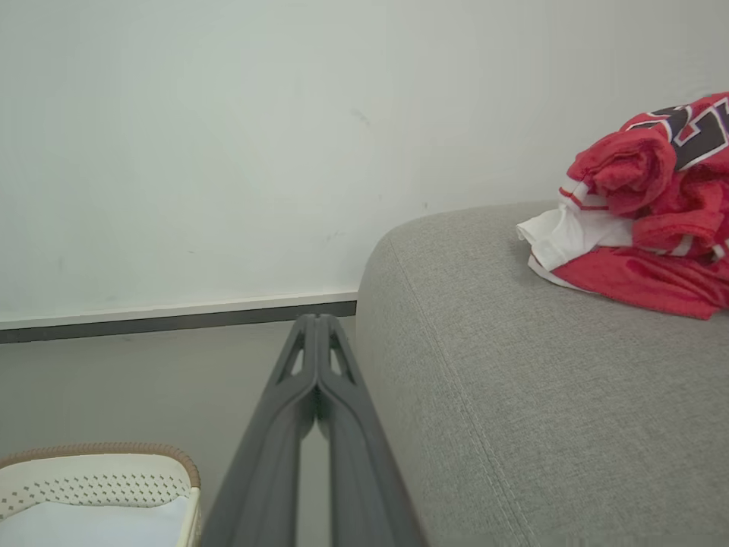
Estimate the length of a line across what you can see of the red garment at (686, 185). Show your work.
True size ≈ 14.2 cm
Edge pixels: (680, 314), (691, 102)
Apparent size = √((691 − 680)² + (314 − 102)²) = 212 px
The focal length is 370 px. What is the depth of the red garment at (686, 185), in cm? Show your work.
Depth = focal length × true size / apparent size = 370 × 14.2 / 212 = 24.8 cm
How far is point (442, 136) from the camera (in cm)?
65.7
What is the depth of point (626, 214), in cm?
27.5
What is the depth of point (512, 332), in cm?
28.0
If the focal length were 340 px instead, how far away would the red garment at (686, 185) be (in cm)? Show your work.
Depth = focal length × true size / apparent size = 340 × 14.2 / 212 = 22.8 cm
